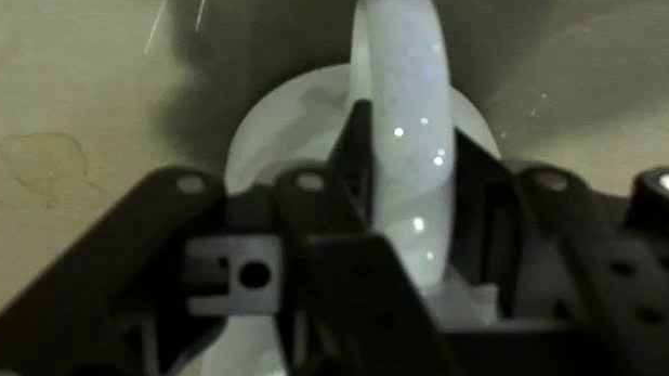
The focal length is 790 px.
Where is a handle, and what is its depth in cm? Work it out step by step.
Location: (397, 66)
Opposite edges: (372, 141), (452, 134)
Apparent size = √((452 − 372)² + (141 − 134)²) = 80 px
True size ≈ 1.5 cm
Depth = focal length × true size ÷ apparent size = 790 × 1.5 ÷ 80 = 14.8 cm
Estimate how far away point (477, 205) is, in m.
0.138
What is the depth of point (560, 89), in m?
0.224
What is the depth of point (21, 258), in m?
0.269
